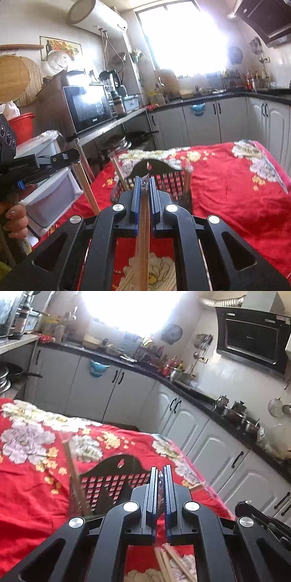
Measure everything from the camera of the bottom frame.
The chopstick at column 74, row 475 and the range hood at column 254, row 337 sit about 174.0 cm from each other.
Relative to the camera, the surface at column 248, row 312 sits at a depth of 106.4 cm.
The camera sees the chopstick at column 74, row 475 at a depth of 24.4 cm.
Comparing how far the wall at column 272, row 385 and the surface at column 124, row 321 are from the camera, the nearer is the wall at column 272, row 385.
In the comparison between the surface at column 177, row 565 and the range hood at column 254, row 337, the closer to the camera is the surface at column 177, row 565.
